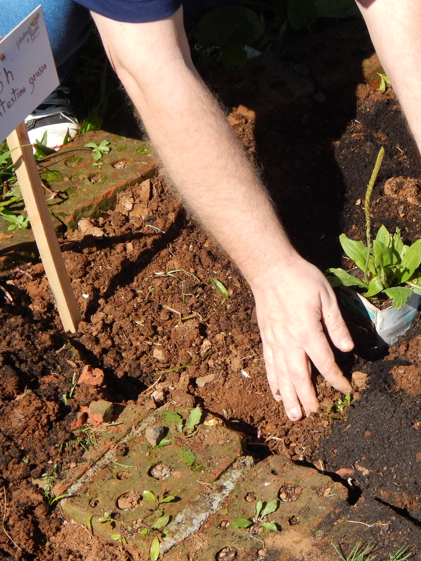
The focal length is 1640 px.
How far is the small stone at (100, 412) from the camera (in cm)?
191.9
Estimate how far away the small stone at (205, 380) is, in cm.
199.6
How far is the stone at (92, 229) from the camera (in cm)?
221.7
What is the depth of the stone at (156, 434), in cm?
189.1
